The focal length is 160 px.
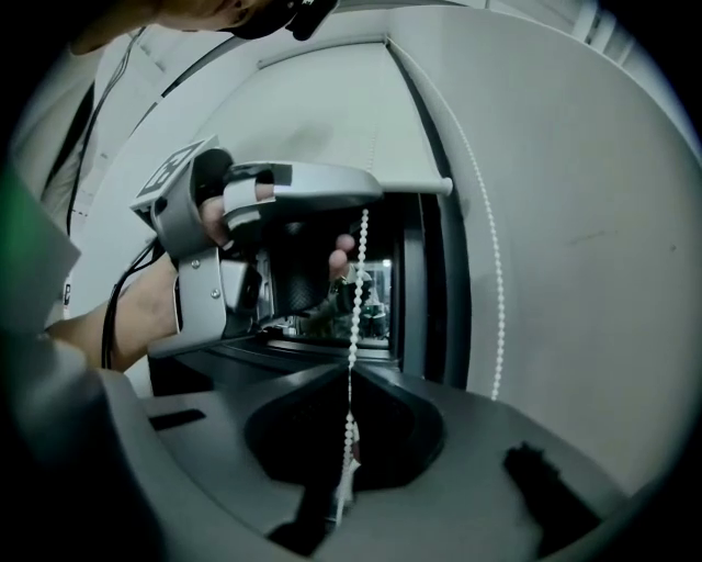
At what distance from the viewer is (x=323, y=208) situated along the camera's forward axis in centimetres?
10.3

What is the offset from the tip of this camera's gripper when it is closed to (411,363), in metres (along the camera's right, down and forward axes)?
(0.095, 0.066, 0.110)

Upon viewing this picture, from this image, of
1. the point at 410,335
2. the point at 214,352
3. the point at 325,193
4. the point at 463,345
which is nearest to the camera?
the point at 325,193

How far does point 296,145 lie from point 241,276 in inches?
11.23

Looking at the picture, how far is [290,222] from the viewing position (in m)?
0.113

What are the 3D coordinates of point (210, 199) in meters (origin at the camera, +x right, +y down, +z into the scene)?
(-0.097, -0.057, 0.086)

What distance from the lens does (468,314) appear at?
7.02 inches

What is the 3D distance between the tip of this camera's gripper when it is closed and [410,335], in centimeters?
15.1

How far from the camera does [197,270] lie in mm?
73

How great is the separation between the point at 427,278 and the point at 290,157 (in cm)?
29.7

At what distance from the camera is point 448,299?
187 mm

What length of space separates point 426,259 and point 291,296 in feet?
0.652

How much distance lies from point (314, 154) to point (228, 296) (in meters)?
0.258

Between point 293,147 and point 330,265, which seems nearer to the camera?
point 330,265

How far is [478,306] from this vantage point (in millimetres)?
164

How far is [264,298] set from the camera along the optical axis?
0.416ft

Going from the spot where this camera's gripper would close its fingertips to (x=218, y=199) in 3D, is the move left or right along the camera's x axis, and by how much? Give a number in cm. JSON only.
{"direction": "left", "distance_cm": 8.1}

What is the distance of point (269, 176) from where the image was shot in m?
0.090

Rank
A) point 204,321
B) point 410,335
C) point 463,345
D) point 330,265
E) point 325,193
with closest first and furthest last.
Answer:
point 204,321 < point 325,193 < point 330,265 < point 463,345 < point 410,335

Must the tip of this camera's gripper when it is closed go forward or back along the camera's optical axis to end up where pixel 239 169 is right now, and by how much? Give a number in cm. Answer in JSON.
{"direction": "back", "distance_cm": 2.4}

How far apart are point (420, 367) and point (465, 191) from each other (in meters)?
0.253

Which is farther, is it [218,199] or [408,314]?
[408,314]

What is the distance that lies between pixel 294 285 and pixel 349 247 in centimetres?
5.5

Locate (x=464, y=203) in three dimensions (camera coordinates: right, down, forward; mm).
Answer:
(155, -107, 188)

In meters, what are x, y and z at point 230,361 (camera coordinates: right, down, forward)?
(-0.246, 0.163, 0.275)

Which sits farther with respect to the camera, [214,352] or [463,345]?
[214,352]

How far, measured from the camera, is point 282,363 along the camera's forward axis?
249 millimetres
